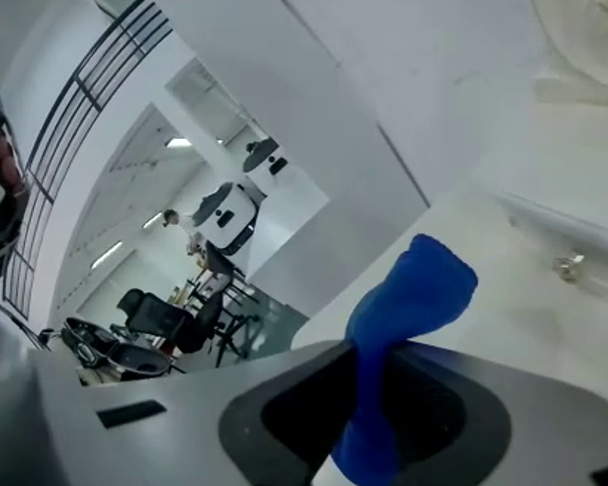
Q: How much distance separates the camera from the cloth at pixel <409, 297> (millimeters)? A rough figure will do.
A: Approx. 93 mm
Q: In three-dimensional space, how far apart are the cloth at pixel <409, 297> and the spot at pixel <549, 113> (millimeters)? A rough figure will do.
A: Approx. 219 mm
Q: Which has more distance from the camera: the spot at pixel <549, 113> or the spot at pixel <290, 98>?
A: The spot at pixel <290, 98>
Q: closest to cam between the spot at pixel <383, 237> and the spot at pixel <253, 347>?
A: The spot at pixel <383, 237>
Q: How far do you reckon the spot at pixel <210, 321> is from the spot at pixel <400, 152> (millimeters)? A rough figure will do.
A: Approx. 2135 mm
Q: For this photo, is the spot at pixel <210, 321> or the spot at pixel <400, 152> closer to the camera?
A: The spot at pixel <400, 152>
